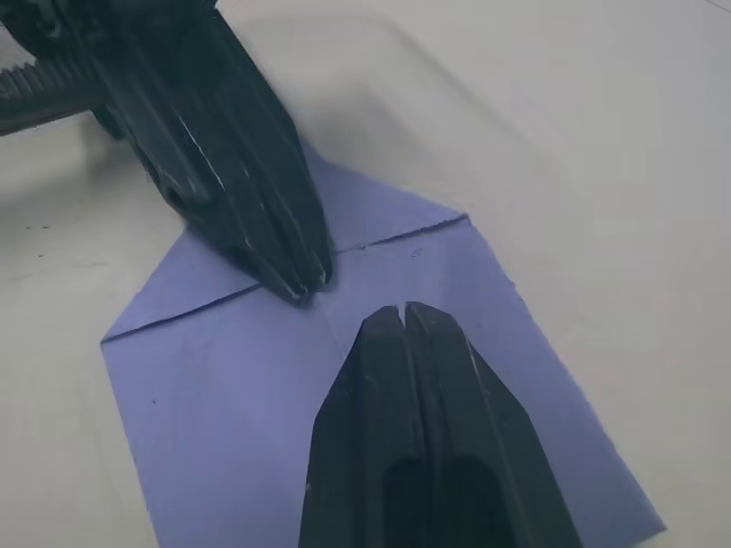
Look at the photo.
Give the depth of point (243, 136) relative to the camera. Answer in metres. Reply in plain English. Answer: Seen from the camera, point (243, 136) lies at a depth of 0.106 m.
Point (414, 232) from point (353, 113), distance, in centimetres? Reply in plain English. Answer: Going straight from point (414, 232) to point (353, 113) covers 6.0 cm.
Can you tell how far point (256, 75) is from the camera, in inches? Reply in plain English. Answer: The depth of point (256, 75) is 4.5 in.
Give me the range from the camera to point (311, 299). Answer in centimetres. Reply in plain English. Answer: From where the picture was taken, point (311, 299) is about 10.7 cm away.
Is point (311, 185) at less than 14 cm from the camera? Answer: yes
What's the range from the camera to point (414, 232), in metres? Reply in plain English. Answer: Point (414, 232) lies at roughly 0.124 m from the camera.
